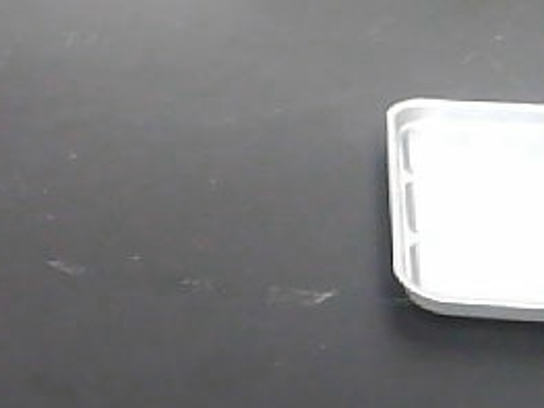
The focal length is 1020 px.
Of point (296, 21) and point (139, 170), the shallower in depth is point (139, 170).
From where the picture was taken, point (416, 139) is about 45.1 centimetres away.
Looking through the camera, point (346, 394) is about 31.9 centimetres away.
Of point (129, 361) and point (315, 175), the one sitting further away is point (315, 175).
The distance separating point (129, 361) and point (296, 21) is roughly 28.3 centimetres.
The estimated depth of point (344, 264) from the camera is 37.6 centimetres.
